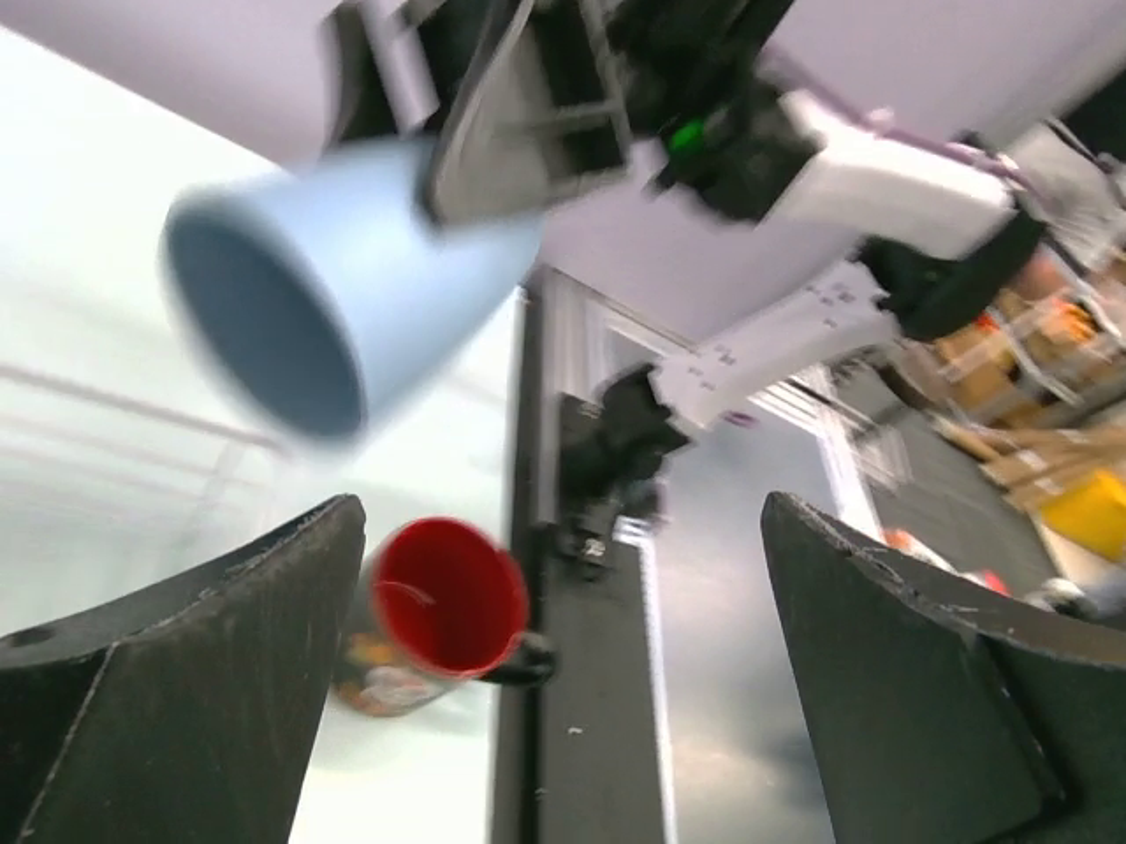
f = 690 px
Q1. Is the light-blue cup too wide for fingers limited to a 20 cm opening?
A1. nope

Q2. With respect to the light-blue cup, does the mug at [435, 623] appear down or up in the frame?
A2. down

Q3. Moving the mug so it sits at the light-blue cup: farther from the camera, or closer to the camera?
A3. closer

